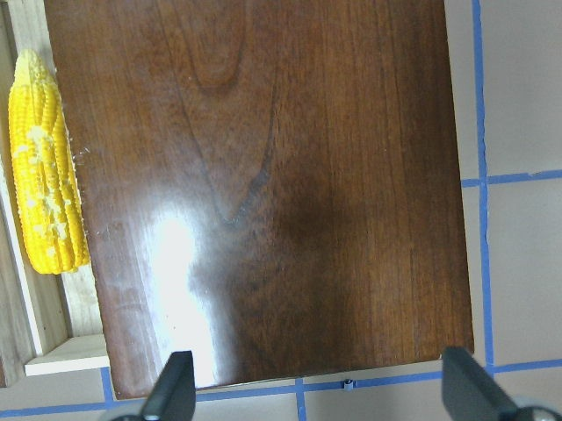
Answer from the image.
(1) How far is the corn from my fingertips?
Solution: It measures 27 cm.
